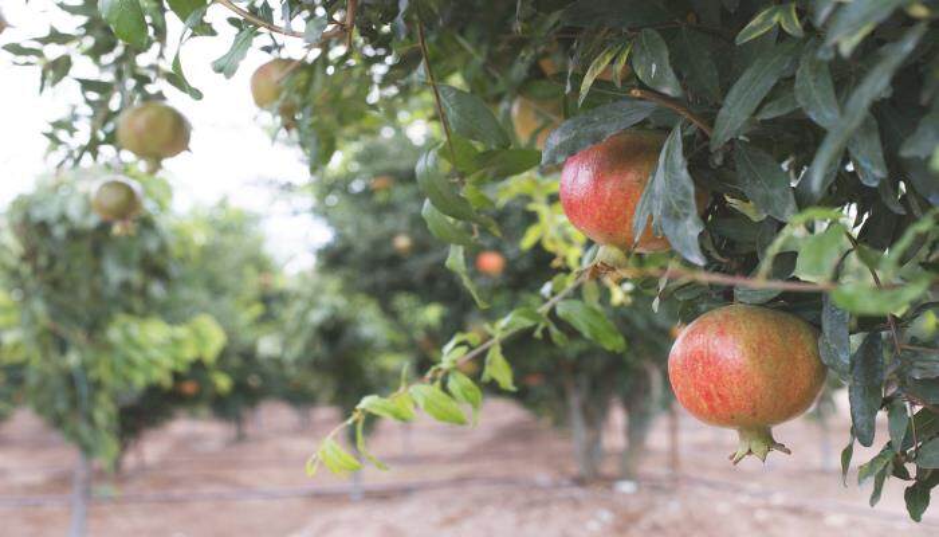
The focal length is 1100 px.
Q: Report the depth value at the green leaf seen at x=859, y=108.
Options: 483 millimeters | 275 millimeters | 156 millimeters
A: 483 millimeters
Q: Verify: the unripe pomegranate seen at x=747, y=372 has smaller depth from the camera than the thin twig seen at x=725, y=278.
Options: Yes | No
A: No
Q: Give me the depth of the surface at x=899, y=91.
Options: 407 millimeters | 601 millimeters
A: 601 millimeters
